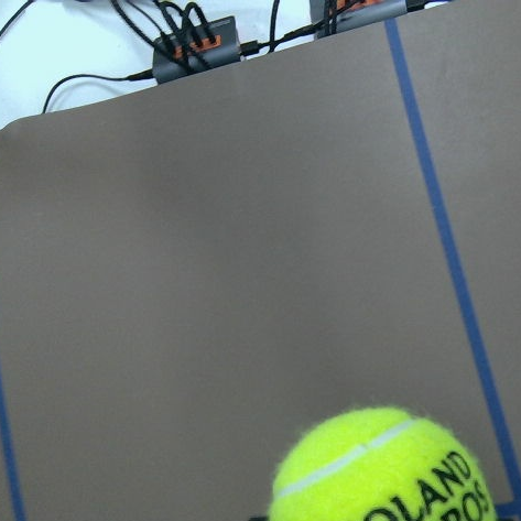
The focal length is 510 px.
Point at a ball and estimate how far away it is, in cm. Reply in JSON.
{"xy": [377, 467], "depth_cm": 12.1}
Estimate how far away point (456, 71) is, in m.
0.413
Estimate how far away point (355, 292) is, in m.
0.400
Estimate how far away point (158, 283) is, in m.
0.419
